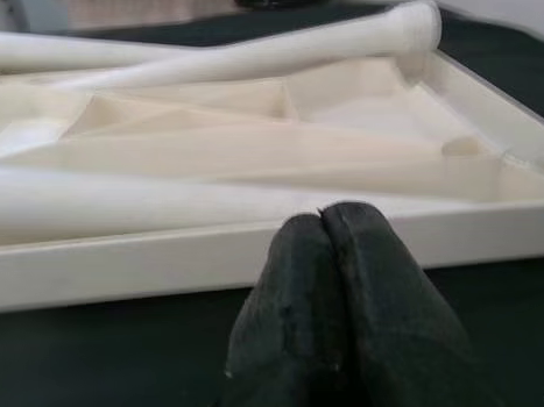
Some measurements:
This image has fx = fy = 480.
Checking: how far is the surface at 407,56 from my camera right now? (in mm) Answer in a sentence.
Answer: In camera coordinates, the surface at 407,56 has a depth of 420 millimetres.
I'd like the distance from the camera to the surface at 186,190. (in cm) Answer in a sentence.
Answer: The distance between the lens and the surface at 186,190 is 20.9 centimetres.
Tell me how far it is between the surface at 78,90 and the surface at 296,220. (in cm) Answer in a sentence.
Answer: In the real scene, the surface at 78,90 and the surface at 296,220 are separated by 35.1 centimetres, point to point.
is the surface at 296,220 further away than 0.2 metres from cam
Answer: No.
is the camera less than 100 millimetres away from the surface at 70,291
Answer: No.
